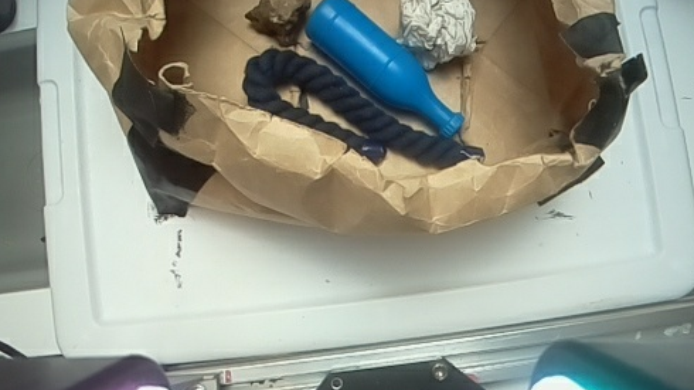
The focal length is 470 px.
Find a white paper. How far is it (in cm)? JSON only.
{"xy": [438, 10], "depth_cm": 27.0}
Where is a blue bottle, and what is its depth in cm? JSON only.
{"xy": [383, 61], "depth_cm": 27.7}
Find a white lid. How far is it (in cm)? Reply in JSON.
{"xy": [376, 270], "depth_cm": 29.3}
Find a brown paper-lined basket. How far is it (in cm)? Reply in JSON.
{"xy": [333, 177], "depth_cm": 18.6}
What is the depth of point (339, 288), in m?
0.294
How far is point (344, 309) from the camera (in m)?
0.292
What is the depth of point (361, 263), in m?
0.294
